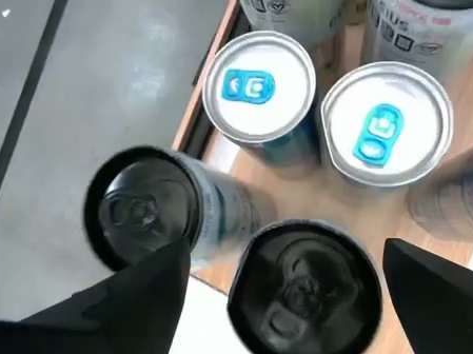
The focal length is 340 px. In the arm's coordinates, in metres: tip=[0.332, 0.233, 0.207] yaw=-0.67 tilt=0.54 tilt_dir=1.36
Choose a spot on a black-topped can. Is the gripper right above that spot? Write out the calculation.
Black-topped can: at (303, 290)
Where the gripper would land: (290, 250)
Offset right in the picture ≈ 0.004 m
Offset up in the picture ≈ -0.013 m
Picture right, in the arm's axes = (cos(yaw), sin(yaw)) = (cos(-0.67), sin(-0.67)) = (0.784, -0.621)
Picture up, in the arm's axes = (-sin(yaw), cos(yaw)) = (0.621, 0.784)
Move = offset right × picture right + offset up × picture up = 0.004 × (0.784, -0.621) + (-0.013) × (0.621, 0.784) = (-0.005, -0.013) m
New position = tip + move = (0.332, 0.233) + (-0.005, -0.013) = (0.327, 0.220) m
Distance to move = √((-0.005)² + (-0.013)²) = 0.014 m
Lined up (within 0.02 m)? 0.014 < 0.02, so yes
